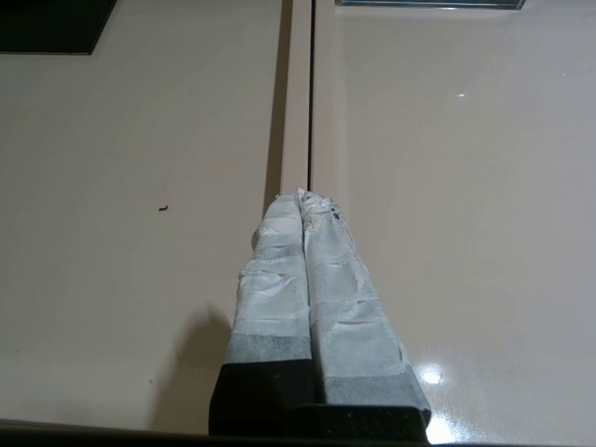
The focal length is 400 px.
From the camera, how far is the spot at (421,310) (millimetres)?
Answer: 216
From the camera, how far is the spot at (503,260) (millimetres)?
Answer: 231
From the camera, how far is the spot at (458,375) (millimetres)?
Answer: 200
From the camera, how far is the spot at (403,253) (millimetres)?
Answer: 231
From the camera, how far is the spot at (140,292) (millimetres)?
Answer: 210
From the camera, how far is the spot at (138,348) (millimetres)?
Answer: 197
